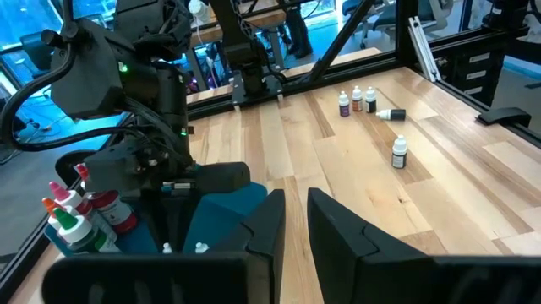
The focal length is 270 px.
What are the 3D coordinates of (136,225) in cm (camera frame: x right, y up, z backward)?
(-20.5, -10.8, -41.1)

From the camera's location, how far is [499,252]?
263mm

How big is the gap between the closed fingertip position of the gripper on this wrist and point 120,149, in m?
0.209

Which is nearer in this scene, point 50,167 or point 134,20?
point 134,20

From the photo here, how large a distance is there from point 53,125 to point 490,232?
4.485m

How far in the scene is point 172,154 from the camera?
270 mm

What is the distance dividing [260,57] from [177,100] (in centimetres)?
36.0

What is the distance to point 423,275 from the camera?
0.037m

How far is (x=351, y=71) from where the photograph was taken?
0.661 meters

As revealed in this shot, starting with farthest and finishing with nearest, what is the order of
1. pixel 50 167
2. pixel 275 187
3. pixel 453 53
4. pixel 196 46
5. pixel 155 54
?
pixel 50 167 > pixel 196 46 > pixel 453 53 > pixel 275 187 > pixel 155 54

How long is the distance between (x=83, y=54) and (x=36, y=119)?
4.744 m

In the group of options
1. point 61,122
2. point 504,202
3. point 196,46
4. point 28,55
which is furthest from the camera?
point 28,55

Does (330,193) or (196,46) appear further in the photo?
(196,46)

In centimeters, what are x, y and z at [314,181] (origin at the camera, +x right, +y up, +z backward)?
(6.3, -3.9, -40.4)

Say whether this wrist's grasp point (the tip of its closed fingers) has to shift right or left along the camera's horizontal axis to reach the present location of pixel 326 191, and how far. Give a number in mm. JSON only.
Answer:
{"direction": "right", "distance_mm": 66}

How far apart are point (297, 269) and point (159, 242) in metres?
0.157

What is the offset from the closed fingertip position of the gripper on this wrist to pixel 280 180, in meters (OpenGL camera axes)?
(0.002, -0.021, -0.315)

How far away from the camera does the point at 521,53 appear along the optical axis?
2.194 m

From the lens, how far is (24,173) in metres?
2.707

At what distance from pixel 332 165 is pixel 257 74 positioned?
323mm

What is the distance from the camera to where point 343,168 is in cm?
41.2

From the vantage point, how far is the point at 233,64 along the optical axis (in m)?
0.612

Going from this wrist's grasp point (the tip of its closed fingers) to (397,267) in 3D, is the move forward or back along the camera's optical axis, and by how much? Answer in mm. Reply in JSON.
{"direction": "back", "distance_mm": 66}

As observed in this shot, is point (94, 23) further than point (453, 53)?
No

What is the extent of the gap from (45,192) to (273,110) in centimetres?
259.9

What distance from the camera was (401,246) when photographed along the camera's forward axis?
63 mm

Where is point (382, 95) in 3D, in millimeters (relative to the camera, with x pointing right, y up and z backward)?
(227, 121, -562)
